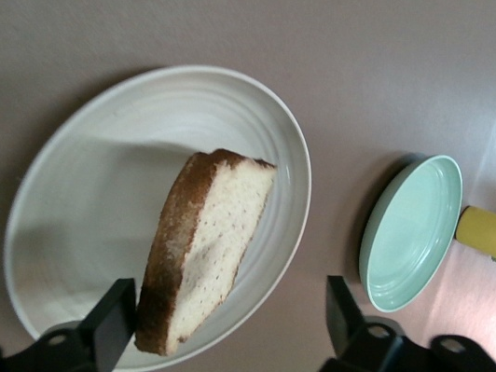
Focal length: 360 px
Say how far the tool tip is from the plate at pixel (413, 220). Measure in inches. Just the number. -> 14.0
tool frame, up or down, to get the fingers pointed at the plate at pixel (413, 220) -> down
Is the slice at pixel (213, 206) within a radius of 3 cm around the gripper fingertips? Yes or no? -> No
